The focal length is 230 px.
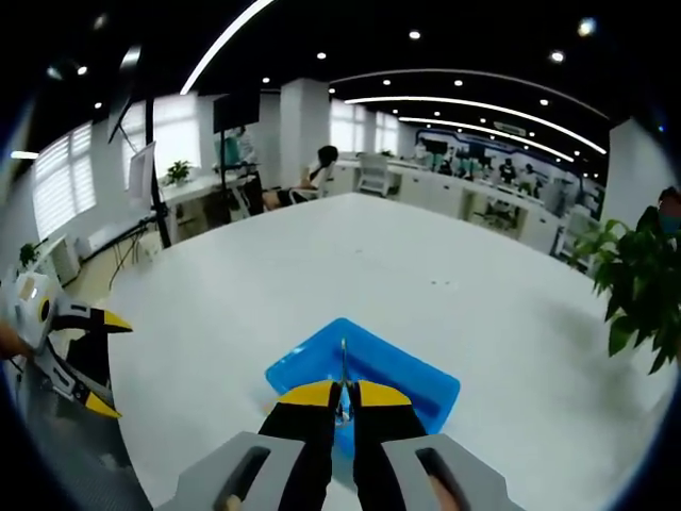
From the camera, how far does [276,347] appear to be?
291mm

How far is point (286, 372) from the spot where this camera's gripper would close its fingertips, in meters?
0.12

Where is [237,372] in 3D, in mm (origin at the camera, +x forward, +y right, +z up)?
(248, -137, -131)

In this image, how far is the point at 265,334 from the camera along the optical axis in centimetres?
30.9

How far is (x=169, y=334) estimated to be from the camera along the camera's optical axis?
0.28 meters

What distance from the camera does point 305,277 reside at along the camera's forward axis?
1.461 ft

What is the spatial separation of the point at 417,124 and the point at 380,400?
732.5cm

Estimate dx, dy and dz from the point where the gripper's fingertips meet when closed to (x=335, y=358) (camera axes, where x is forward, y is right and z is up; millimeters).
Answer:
(153, -14, -51)

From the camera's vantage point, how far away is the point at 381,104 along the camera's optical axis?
504.3cm

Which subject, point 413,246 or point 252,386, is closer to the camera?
point 252,386

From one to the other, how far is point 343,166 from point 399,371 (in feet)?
10.58

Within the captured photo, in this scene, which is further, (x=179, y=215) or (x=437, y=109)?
(x=437, y=109)

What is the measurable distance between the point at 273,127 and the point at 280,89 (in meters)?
0.88

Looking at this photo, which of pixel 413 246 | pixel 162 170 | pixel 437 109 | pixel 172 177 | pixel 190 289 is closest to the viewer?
pixel 190 289

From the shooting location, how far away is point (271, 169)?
14.327 feet

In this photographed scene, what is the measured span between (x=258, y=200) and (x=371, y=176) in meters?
1.52

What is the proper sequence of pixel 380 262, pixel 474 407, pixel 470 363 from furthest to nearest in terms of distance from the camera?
pixel 380 262 → pixel 470 363 → pixel 474 407

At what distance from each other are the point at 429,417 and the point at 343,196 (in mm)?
1038

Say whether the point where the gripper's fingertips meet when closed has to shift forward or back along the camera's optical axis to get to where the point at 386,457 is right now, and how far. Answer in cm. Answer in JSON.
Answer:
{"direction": "back", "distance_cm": 8.1}

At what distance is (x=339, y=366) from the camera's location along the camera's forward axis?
266mm

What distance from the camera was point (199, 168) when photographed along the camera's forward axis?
3342 mm

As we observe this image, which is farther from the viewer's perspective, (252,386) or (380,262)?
(380,262)

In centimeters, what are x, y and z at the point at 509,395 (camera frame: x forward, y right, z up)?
(20.9, 22.5, -16.9)

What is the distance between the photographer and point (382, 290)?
418mm

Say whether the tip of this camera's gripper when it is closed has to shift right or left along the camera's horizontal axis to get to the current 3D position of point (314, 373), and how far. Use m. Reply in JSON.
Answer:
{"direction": "left", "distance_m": 0.040}

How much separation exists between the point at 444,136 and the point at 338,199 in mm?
5829

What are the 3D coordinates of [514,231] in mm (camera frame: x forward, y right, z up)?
(3199, 3123, 728)
